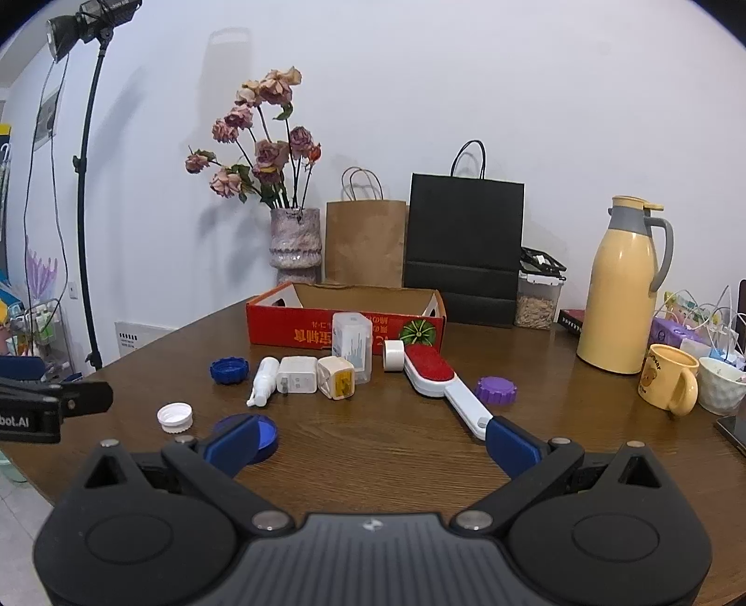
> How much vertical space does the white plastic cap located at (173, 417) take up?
0.7 inches
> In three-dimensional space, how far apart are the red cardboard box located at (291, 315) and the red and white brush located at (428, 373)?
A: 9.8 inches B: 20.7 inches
A
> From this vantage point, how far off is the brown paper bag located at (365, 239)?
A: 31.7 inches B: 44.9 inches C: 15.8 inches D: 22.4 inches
A
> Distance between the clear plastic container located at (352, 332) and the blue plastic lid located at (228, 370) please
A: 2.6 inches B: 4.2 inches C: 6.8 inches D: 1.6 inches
C
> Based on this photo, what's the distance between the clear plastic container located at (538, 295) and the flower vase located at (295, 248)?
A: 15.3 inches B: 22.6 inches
B
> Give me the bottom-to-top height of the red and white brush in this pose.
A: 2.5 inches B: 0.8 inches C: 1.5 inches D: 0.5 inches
C
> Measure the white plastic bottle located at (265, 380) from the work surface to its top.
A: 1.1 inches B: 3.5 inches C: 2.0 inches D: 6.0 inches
A
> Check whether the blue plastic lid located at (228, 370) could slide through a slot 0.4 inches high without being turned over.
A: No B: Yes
A
